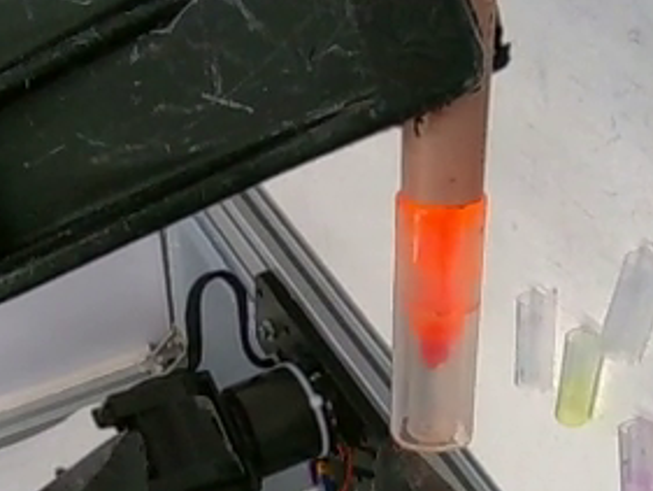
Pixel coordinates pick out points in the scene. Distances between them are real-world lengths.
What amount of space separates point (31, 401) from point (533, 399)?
63.6 centimetres

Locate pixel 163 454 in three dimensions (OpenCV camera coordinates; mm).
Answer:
(-91, 116, 495)

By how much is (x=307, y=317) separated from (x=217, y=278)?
0.498ft

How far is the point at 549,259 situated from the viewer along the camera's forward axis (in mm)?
342

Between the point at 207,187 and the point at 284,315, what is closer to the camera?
the point at 207,187

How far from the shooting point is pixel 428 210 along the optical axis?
0.394 ft

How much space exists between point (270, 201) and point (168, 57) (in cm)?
48.0

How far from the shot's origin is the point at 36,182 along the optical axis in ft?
0.401

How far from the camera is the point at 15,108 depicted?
119 millimetres

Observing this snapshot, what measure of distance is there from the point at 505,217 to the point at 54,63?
0.267 metres

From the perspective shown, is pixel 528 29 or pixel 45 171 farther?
pixel 528 29

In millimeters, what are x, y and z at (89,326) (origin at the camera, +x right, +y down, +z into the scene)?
(-229, 79, 870)

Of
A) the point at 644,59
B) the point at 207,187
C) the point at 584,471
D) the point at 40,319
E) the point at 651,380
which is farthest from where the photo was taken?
the point at 40,319

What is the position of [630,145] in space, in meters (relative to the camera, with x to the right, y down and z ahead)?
(0.094, -0.030, 0.290)

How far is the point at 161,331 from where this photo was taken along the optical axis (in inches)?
36.08

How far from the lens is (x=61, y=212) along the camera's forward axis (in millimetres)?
123

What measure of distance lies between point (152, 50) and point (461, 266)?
4.8 centimetres

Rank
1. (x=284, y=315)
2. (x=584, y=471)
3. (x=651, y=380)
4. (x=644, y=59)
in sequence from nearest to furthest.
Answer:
1. (x=644, y=59)
2. (x=651, y=380)
3. (x=584, y=471)
4. (x=284, y=315)

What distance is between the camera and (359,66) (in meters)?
0.110

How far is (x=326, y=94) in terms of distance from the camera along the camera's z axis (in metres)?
0.112

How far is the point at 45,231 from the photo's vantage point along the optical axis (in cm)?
12.4

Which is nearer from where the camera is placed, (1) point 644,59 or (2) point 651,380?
(1) point 644,59

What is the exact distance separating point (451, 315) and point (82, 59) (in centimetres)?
5.9
